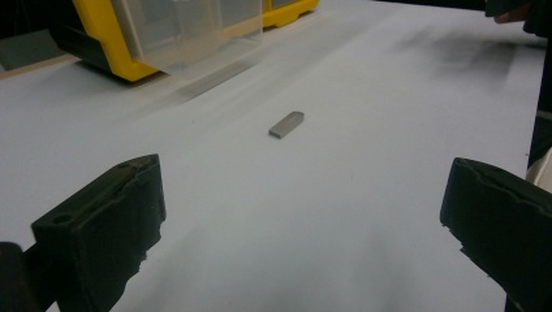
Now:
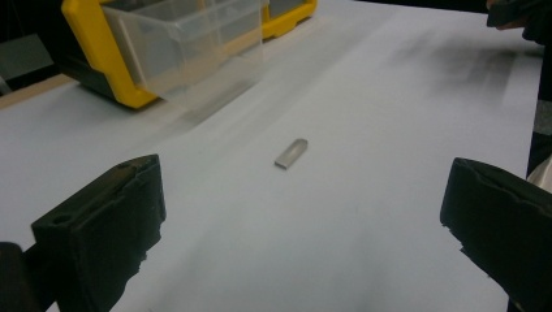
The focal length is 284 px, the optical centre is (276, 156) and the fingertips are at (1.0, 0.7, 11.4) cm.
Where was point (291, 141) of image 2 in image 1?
[287, 113]
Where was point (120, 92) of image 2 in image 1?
[115, 63]
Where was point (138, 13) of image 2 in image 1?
out of view
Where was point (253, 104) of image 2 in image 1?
[250, 82]
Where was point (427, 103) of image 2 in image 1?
[427, 86]
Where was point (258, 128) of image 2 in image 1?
[254, 102]
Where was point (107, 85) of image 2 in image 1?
[103, 55]
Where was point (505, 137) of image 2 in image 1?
[507, 118]
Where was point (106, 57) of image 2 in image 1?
[102, 24]
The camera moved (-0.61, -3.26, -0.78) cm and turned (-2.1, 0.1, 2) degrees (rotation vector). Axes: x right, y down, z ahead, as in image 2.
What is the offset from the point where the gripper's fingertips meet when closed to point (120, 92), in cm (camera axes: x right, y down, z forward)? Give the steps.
In image 1: (115, 63)
Lens distortion: small
With the camera's turn undone = (115, 63) rotated by (2.1, -0.1, -2) degrees = (109, 57)
Parallax in y = 57 - 92 = -35 px
Pixels from centre = 57 - 156 = -99 px
Depth = (focal length * move down - pixels from centre * move ahead) / parallax = (284 * (-3.26) - (-99) * (-0.78)) / (-35) = (-925.84 - 77.22) / (-35) = -1003.06 / (-35) = 28.7 cm
Right of the camera = (x - centre x) * depth / focal length = (120 - 276) * 28.7 / 284 = -15.8 cm
Down from the camera = (y - centre y) * depth / focal length = (92 - 156) * 28.7 / 284 = -6.5 cm
Offset = (right, down, depth) - fingertips = (-15.8, -6.5, 28.7) - (1.0, 0.7, 11.4) = (-16.8, -7.2, 17.3) cm
Between the fingers? no
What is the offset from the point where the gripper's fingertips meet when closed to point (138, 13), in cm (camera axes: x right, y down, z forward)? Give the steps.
In image 1: out of view, so can't triangulate
Estimated depth: about 25.1 cm
Right of the camera: about -12.3 cm
Down from the camera: about -12.8 cm
Offset = (right, down, depth) - fingertips = (-12.3, -12.8, 25.1) - (1.0, 0.7, 11.4) = (-13.3, -13.5, 13.7) cm
Between the fingers? no
